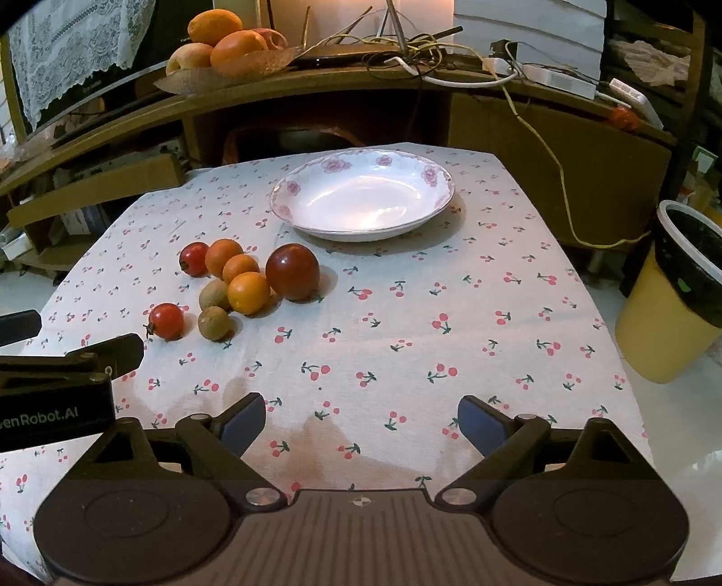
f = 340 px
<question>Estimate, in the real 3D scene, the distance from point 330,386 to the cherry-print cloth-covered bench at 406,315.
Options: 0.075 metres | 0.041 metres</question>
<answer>0.075 metres</answer>
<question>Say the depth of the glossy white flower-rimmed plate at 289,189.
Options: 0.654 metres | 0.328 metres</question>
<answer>0.328 metres</answer>
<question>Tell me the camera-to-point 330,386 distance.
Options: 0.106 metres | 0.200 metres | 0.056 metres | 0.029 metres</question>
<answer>0.200 metres</answer>
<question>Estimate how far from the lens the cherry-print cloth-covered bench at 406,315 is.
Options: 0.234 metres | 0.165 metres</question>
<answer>0.234 metres</answer>
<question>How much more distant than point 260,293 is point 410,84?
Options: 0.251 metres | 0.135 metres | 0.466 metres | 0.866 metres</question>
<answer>0.135 metres</answer>
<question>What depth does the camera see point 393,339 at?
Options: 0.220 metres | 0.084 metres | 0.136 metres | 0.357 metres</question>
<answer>0.220 metres</answer>
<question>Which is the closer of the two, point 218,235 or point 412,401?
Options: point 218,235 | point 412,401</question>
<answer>point 412,401</answer>
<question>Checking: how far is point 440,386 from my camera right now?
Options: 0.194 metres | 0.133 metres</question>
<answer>0.194 metres</answer>
